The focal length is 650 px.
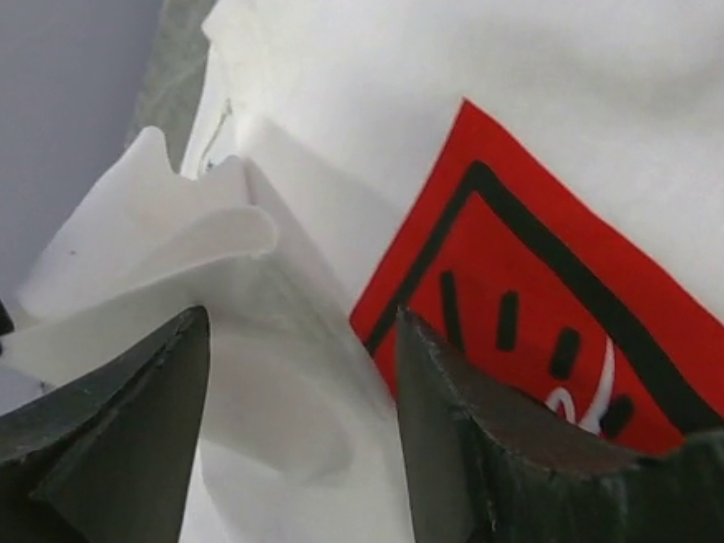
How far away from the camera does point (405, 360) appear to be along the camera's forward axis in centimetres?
12.7

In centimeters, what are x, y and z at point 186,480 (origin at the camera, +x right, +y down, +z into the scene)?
(-3.4, 4.0, 12.4)

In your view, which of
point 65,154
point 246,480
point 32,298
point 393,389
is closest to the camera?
point 32,298

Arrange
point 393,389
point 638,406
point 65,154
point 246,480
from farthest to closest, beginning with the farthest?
point 65,154, point 246,480, point 393,389, point 638,406

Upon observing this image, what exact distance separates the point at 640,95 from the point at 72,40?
0.43m

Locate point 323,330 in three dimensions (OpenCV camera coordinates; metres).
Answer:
(-0.011, 0.017, 0.187)

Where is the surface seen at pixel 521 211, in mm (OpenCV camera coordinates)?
(37, -14, 156)

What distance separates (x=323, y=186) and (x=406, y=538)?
11.7 centimetres

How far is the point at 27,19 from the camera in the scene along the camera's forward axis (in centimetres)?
42.8

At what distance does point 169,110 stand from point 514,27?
0.897ft

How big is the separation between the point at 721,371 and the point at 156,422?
0.10 m

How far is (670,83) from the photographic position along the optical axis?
0.13 metres

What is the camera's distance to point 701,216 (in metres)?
0.12

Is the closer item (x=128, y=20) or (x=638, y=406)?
(x=638, y=406)

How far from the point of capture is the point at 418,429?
0.11 m

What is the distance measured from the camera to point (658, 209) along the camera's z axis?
129 mm

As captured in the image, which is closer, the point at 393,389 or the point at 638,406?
the point at 638,406

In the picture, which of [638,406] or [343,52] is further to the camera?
[343,52]

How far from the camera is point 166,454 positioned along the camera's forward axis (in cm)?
10.9

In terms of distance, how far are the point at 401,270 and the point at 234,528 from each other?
0.11 meters

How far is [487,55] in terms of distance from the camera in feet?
0.55

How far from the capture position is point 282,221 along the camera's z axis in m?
0.25

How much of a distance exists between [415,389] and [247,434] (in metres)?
0.10
